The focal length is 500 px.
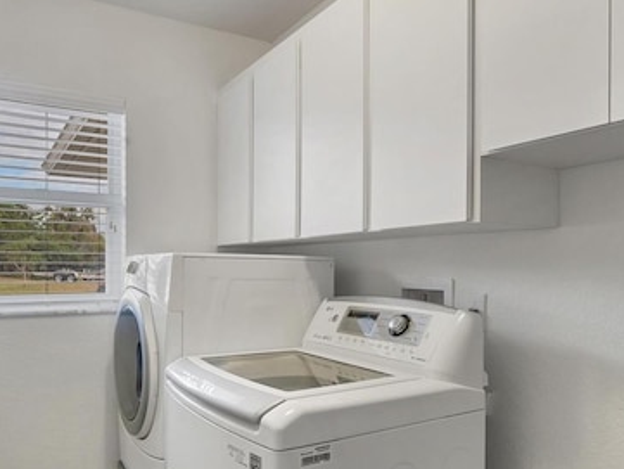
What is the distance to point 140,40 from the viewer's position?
248cm

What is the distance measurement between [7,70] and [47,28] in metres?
0.27

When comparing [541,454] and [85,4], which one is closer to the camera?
[541,454]

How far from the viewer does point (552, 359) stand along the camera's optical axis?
55.6 inches

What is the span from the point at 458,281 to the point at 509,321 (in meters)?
0.22

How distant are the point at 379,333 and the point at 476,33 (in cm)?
87

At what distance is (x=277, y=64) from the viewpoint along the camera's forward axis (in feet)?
6.74

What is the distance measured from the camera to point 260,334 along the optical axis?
185cm

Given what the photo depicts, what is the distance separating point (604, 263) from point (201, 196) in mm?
1838

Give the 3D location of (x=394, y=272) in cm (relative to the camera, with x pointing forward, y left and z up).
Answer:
(194, -31, -15)

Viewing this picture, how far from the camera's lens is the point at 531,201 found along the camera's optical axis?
4.46 feet

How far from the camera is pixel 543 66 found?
1.11 meters

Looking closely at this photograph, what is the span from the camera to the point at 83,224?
2.31m

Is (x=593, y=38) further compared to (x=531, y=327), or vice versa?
(x=531, y=327)

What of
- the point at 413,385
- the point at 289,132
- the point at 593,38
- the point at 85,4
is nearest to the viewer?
the point at 593,38

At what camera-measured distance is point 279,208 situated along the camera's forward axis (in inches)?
79.6

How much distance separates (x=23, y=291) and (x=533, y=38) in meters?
2.15

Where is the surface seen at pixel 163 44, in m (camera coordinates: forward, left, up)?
(2.54, 0.76, 0.95)

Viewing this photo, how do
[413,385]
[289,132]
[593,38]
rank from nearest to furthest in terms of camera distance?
[593,38] < [413,385] < [289,132]

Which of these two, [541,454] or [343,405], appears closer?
[343,405]

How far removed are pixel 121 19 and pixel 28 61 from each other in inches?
19.3

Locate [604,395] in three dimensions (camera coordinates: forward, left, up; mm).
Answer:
(1291, -728, -408)

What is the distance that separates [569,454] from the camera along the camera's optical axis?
4.44 ft
